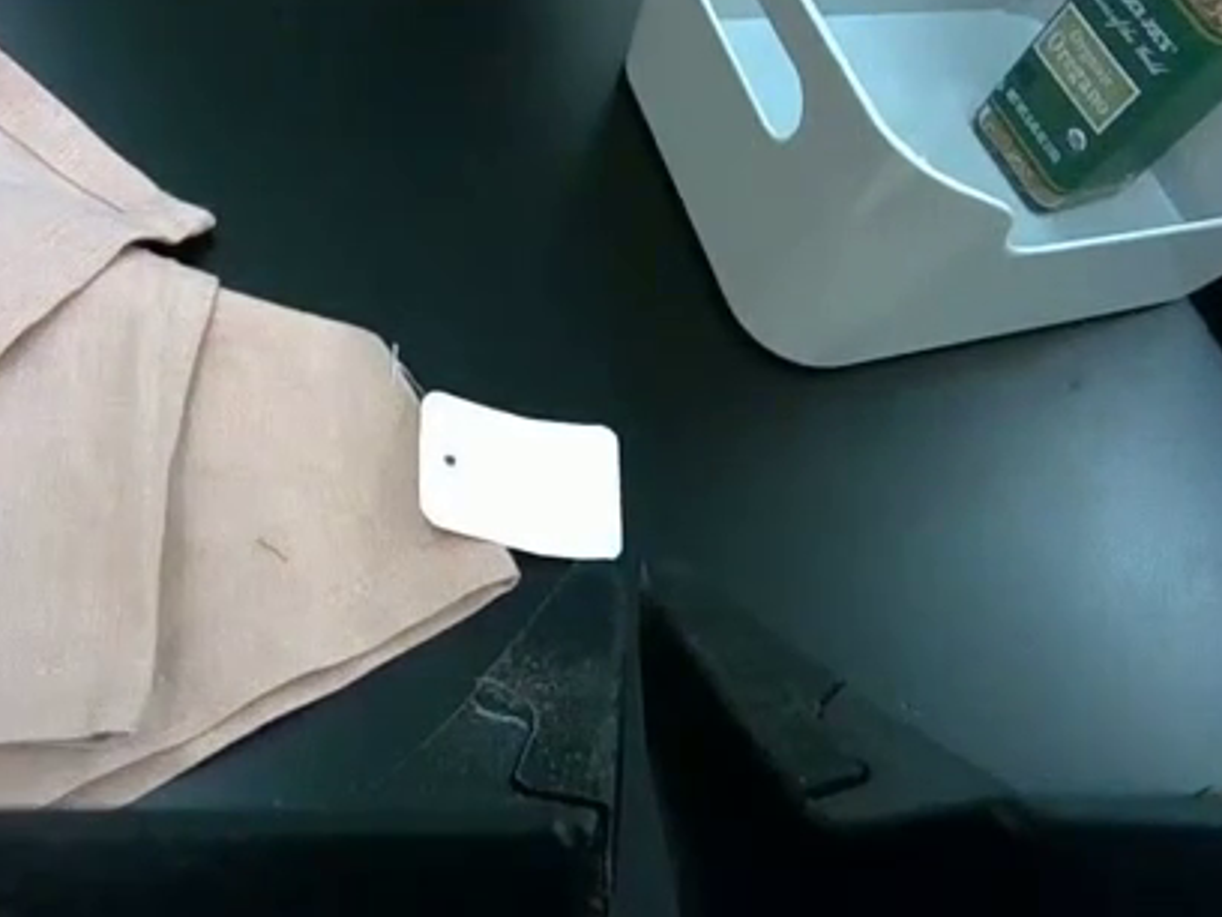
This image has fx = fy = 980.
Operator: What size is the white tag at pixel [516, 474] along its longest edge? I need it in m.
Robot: Somewhere around 0.048 m.
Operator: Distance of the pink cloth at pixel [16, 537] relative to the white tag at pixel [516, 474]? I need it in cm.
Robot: Roughly 10.2 cm.
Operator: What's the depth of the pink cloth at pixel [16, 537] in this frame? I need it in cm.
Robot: 18.2 cm, roughly.
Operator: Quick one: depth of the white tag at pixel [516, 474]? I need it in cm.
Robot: The white tag at pixel [516, 474] sits about 22.3 cm away.
